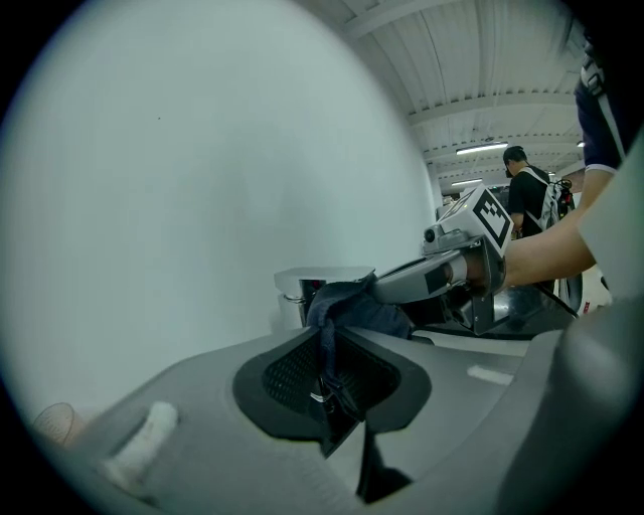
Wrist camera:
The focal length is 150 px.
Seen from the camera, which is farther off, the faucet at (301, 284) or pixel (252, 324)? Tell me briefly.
Looks like pixel (252, 324).
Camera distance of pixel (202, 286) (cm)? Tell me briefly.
Its depth is about 13.5 cm.
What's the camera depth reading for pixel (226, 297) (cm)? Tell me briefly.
Somewhere near 15.5 cm.
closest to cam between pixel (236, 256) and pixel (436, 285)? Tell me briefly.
Should be pixel (436, 285).
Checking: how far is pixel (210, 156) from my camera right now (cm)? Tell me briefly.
I'd say 13.9 cm.
